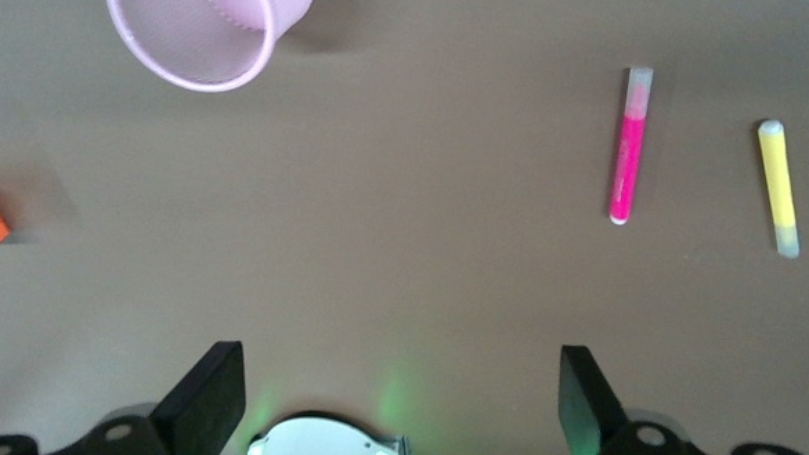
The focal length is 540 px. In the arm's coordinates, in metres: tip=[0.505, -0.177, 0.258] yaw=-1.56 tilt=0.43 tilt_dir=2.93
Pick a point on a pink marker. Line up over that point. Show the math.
Pink marker: pixel (642, 75)
Where the gripper would land: (455, 85)
Error right in the picture ≈ 0.131 m
Error up in the picture ≈ 0.011 m
Picture right, in the arm's axes = (cos(yaw), sin(yaw)) = (cos(-1.56), sin(-1.56)) = (0.011, -1.000)
Picture up, in the arm's axes = (-sin(yaw), cos(yaw)) = (1.000, 0.011)
Move = error right × picture right + error up × picture up = 0.131 × (0.011, -1.000) + 0.011 × (1.000, 0.011) = (0.012, -0.131) m
Target = tip + move = (0.505, -0.177) + (0.012, -0.131) = (0.517, -0.308) m
Length of the move = √(0.012² + (-0.131)²) = 0.132 m
Lined up to begin with (within 0.02 m)? 0.132 ≥ 0.02, so no
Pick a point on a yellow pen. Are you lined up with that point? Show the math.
Yellow pen: pixel (770, 133)
Where the gripper would land: (455, 85)
Error right in the picture ≈ 0.230 m
Error up in the picture ≈ -0.031 m
Picture right, in the arm's axes = (cos(yaw), sin(yaw)) = (cos(-1.56), sin(-1.56)) = (0.011, -1.000)
Picture up, in the arm's axes = (-sin(yaw), cos(yaw)) = (1.000, 0.011)
Move = error right × picture right + error up × picture up = 0.230 × (0.011, -1.000) + (-0.031) × (1.000, 0.011) = (-0.028, -0.230) m
Target = tip + move = (0.505, -0.177) + (-0.028, -0.230) = (0.477, -0.407) m
Length of the move = √((-0.028)² + (-0.230)²) = 0.232 m
Lined up (within 0.02 m)? 0.232 ≥ 0.02, so no
